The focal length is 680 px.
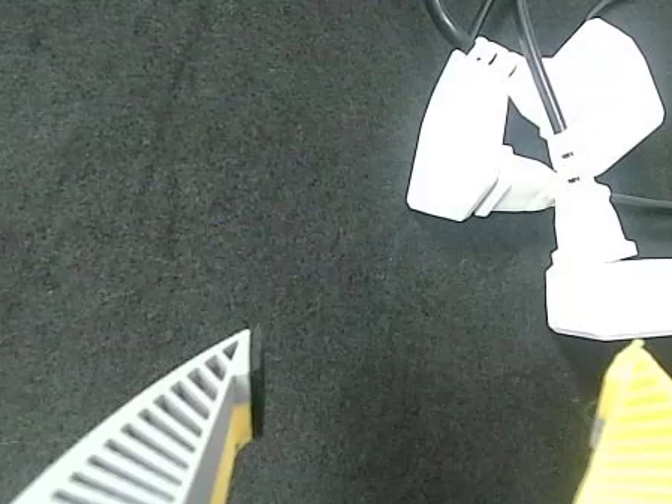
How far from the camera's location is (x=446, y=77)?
0.214m

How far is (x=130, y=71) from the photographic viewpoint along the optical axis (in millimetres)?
230

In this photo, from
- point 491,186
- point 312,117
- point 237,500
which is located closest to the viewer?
point 237,500

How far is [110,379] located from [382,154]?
113mm

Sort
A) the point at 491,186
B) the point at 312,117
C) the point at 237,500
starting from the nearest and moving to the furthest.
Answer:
the point at 237,500, the point at 491,186, the point at 312,117

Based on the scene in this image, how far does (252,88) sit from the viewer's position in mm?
234

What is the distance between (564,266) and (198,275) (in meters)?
0.107

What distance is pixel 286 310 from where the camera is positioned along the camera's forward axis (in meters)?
0.204

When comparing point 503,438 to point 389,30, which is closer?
point 503,438

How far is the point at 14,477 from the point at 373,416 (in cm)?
9.8

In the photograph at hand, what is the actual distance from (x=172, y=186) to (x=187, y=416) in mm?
125

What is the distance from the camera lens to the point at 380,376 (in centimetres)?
20.0

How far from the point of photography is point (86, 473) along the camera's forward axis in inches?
3.49

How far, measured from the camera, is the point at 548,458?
0.197 metres

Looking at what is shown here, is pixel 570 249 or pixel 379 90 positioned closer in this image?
pixel 570 249

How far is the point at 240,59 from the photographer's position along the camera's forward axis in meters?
0.238

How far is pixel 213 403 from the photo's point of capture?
0.349 feet

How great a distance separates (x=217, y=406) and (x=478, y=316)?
12.3cm

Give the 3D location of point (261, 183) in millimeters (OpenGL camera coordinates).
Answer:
(-24, 22, -220)

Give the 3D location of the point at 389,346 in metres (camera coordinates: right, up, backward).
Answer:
(0.016, -0.028, -0.204)

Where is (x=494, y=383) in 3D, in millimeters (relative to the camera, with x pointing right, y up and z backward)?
(46, -39, -204)

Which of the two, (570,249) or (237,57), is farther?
(237,57)

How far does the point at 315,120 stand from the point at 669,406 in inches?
5.93
